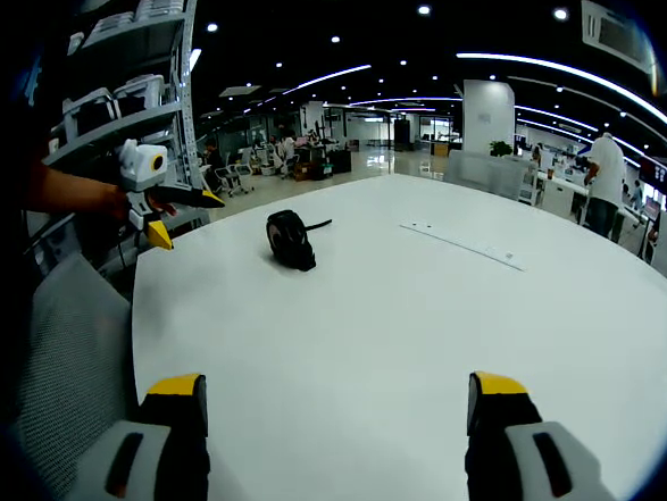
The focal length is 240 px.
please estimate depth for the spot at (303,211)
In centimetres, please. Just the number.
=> 66.5
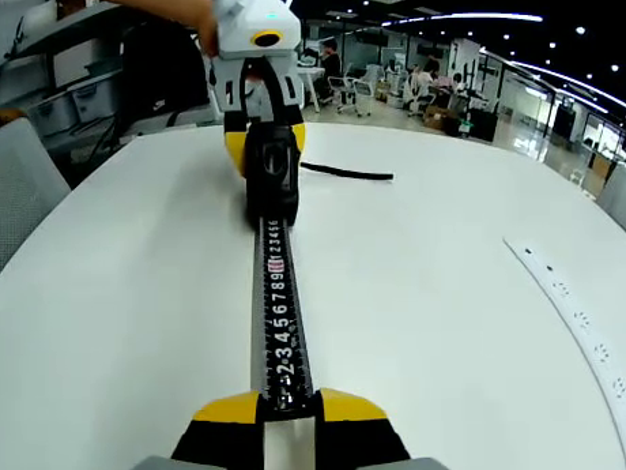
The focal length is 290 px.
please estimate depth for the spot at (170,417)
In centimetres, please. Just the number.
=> 11.5
